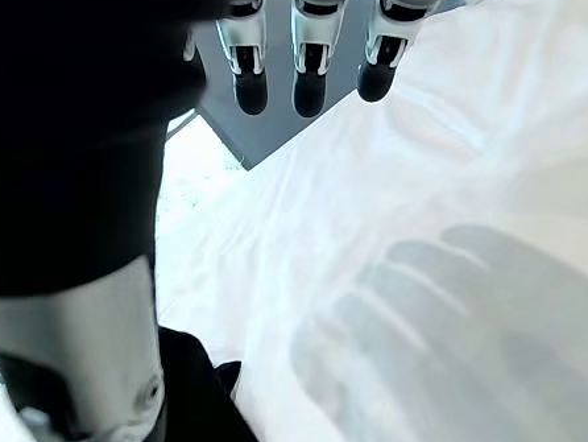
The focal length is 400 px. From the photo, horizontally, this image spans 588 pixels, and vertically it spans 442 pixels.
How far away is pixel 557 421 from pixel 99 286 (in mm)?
192

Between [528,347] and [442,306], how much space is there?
55 millimetres

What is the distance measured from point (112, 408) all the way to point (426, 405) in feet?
0.59

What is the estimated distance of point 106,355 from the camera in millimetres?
71

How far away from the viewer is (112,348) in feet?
0.24

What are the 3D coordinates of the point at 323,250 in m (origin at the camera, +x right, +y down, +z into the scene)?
(0.028, 0.027, 0.379)

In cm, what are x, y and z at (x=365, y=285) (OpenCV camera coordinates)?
(5.4, 4.8, 30.3)

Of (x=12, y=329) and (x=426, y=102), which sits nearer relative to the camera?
(x=12, y=329)

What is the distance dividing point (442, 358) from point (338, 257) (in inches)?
5.51

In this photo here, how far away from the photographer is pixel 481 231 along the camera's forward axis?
0.27 m

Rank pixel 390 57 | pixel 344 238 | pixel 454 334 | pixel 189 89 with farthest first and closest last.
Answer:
pixel 344 238 > pixel 454 334 > pixel 390 57 > pixel 189 89

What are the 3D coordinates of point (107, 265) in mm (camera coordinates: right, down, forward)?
(-31, 8, 67)

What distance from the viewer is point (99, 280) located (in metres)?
0.07

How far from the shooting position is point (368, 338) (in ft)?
0.88

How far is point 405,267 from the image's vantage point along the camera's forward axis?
290 mm

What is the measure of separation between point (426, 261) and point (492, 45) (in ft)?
0.98

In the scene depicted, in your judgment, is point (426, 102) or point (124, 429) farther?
point (426, 102)

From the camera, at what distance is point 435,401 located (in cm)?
21.0

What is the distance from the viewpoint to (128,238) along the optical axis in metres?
0.07

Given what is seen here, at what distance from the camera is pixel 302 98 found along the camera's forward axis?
0.18 metres

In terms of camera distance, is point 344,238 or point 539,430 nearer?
point 539,430

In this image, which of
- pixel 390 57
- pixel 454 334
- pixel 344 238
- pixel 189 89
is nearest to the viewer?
pixel 189 89
